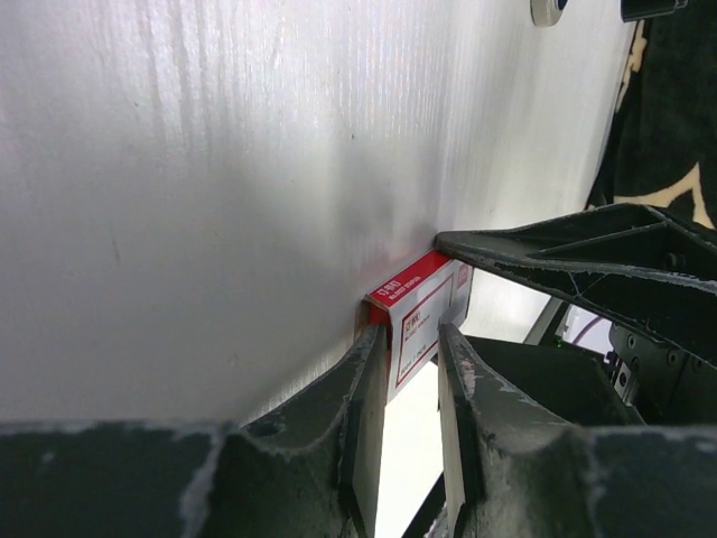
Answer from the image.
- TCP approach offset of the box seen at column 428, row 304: 0.019 metres.
